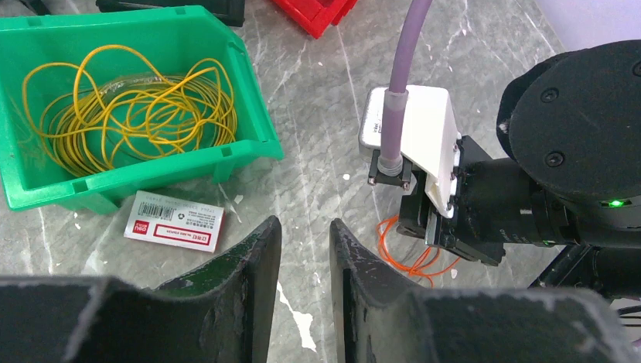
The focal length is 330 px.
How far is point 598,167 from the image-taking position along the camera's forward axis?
0.113 meters

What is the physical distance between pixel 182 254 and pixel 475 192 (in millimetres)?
229

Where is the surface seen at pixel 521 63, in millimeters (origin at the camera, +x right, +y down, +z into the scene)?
(303, -177, 501)

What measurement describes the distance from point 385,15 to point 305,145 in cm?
21.8

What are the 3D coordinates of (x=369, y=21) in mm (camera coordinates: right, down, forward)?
(60, -199, 414)

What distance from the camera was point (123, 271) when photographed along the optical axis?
25.8 centimetres

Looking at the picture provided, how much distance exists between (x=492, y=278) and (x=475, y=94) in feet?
0.782

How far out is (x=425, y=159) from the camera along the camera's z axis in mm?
171

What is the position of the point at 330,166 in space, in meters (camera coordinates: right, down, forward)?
(0.010, -0.016, 0.345)

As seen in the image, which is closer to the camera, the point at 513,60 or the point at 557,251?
the point at 557,251

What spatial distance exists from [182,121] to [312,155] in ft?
0.413

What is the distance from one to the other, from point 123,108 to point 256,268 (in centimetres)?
24.9

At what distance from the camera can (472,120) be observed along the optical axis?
43.4 cm

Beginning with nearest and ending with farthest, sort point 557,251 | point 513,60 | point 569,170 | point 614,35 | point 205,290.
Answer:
point 205,290
point 569,170
point 557,251
point 513,60
point 614,35

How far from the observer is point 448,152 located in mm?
188

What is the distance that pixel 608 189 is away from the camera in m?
0.110

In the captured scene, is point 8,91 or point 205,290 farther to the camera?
point 8,91

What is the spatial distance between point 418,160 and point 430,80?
29.4cm

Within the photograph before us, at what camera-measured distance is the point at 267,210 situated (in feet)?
1.019

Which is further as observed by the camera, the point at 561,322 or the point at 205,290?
the point at 205,290

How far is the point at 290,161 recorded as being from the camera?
331mm

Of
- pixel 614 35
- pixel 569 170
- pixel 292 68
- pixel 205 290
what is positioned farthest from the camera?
pixel 614 35

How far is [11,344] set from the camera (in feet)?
0.099
